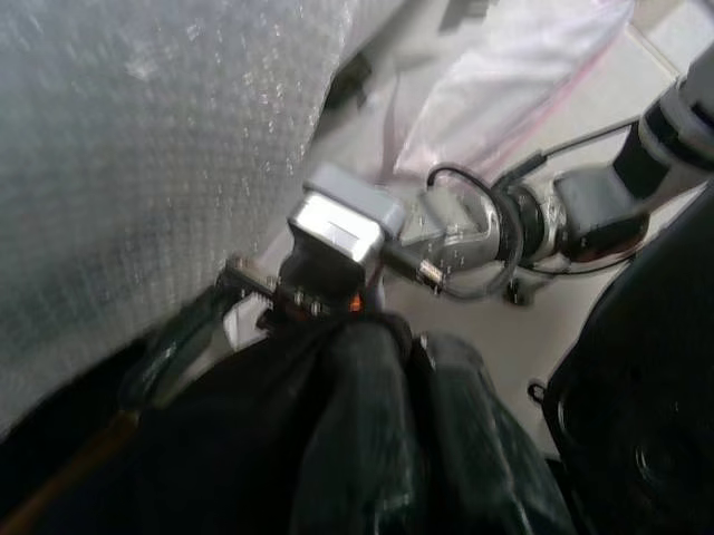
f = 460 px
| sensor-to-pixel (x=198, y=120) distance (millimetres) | 173 |
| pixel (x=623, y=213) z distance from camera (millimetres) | 320 |
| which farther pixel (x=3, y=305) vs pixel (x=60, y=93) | pixel (x=3, y=305) |
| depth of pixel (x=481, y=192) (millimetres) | 335 |
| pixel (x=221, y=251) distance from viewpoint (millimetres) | 249 |
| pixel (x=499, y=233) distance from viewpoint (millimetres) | 315 |
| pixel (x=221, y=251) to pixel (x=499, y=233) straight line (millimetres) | 186 |
